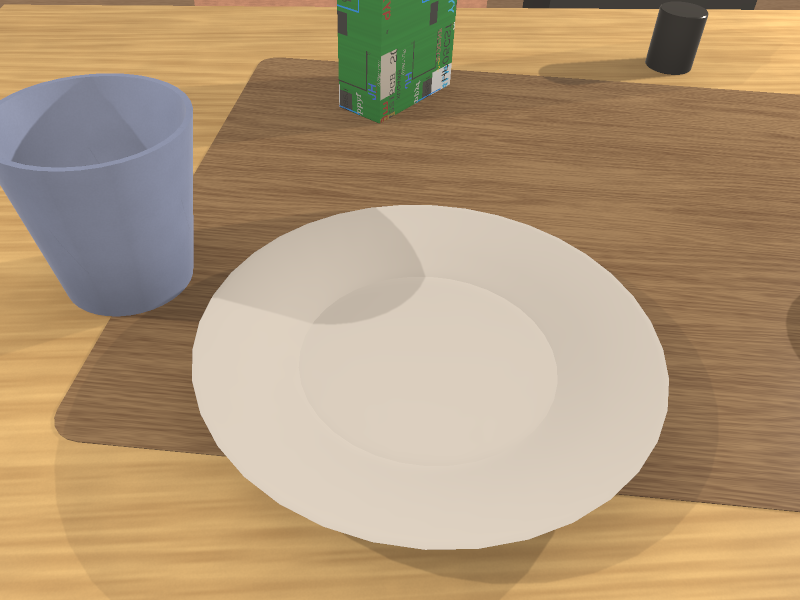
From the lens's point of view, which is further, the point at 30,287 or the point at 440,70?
the point at 440,70

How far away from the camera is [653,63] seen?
0.587m

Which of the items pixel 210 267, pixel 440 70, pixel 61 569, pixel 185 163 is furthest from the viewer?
pixel 440 70

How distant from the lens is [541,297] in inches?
13.99

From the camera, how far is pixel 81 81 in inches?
13.40

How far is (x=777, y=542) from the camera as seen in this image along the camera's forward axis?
10.55 inches

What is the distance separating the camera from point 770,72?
1.953ft

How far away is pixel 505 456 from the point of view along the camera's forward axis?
11.26 inches

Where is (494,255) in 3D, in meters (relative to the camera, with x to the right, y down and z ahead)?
(0.050, -0.023, 0.375)

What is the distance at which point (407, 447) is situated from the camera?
28.9 cm

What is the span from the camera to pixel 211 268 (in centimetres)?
37.6

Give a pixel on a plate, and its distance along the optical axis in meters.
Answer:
(430, 377), 0.318 meters

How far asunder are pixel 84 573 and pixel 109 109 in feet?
0.713

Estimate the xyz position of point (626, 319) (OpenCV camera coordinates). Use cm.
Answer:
(10.6, 0.9, 33.3)

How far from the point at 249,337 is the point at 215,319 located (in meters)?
0.017

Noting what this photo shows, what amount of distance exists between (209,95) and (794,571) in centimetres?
46.5

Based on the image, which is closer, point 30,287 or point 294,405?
point 294,405

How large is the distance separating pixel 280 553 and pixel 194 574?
3.0 cm
